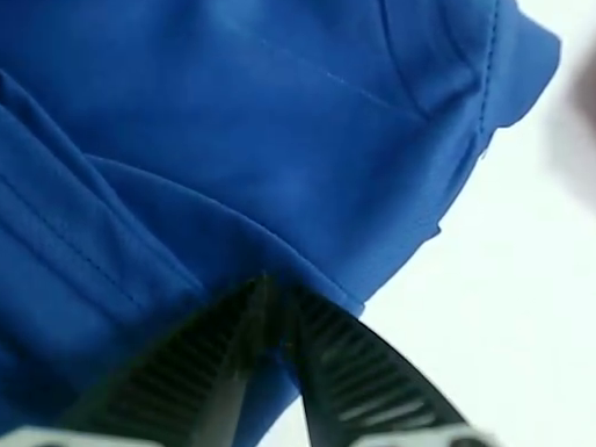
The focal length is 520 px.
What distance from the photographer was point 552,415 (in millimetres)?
152

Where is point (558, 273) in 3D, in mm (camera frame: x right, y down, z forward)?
(78, 15, 157)

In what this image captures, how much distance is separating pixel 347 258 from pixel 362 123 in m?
0.037

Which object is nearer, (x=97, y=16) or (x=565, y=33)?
(x=97, y=16)

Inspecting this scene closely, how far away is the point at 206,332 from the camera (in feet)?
0.356

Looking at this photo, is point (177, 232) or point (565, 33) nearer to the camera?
point (177, 232)

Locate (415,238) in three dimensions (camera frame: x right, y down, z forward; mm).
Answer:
(32, 4, 140)

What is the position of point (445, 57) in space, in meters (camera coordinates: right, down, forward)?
(0.040, -0.045, 0.141)

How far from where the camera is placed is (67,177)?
0.125m

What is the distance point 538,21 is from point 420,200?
0.077m

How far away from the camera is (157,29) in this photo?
135mm

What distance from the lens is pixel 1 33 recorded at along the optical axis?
130 mm

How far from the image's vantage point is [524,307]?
6.05 inches

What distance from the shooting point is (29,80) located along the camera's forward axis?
129 millimetres

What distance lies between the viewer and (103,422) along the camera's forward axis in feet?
0.275

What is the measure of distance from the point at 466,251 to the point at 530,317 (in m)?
0.027

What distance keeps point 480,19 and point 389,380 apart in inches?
3.93

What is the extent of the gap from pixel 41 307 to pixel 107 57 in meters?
0.063

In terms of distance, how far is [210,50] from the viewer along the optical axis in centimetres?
13.6
